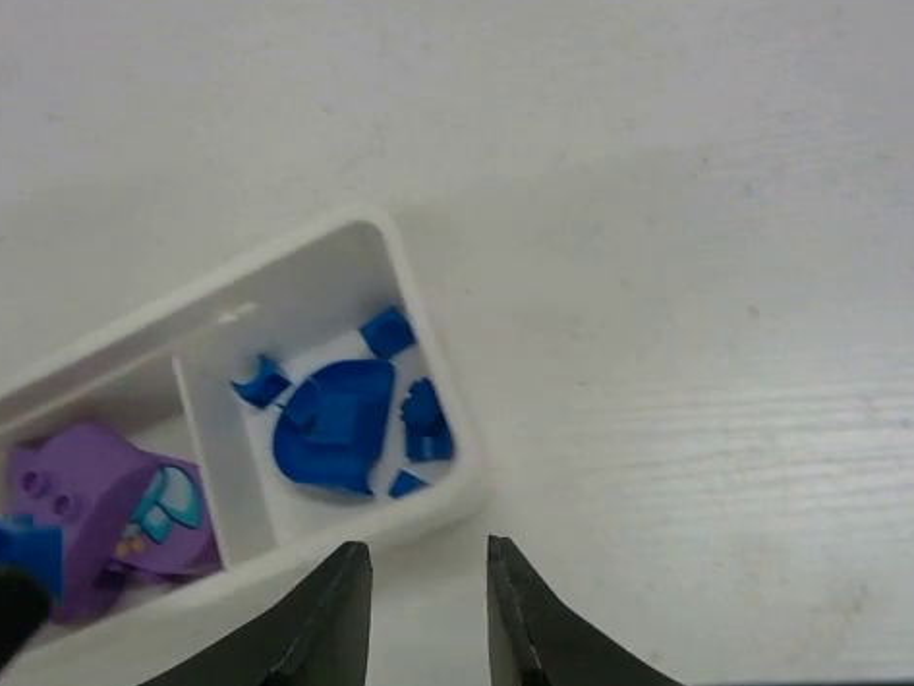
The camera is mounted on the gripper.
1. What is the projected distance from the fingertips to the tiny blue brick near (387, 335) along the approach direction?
12.5 cm.
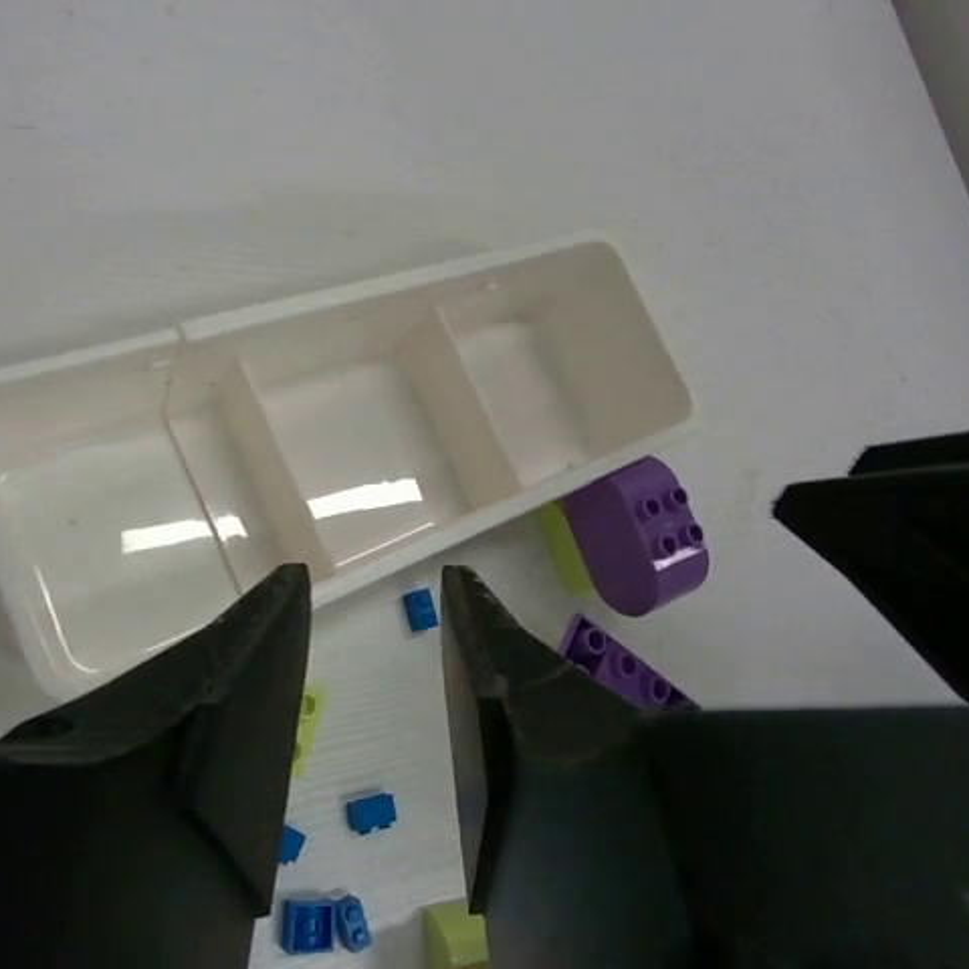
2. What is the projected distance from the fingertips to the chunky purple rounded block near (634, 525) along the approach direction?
10.6 cm.
